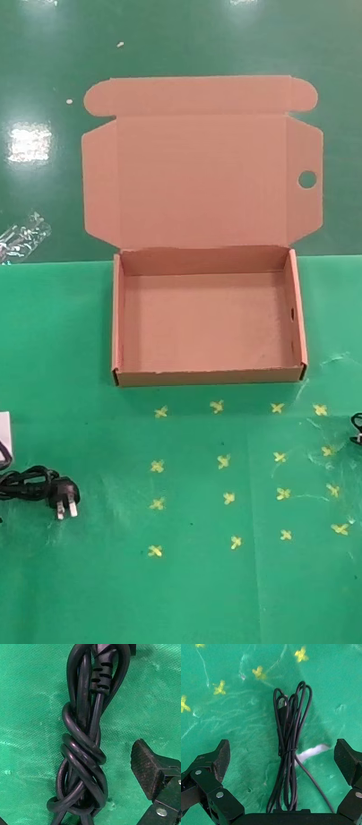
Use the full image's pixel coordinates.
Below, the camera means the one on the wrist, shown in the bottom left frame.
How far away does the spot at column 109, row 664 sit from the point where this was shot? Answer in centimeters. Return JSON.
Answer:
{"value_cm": 13.3}
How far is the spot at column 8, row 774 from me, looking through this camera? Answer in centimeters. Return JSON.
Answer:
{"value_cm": 16.7}
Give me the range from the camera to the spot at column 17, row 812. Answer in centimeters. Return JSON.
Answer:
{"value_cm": 17.2}
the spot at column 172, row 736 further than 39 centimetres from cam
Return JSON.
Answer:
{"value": false}
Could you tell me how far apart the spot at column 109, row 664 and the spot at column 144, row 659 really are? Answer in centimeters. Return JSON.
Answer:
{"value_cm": 4.4}
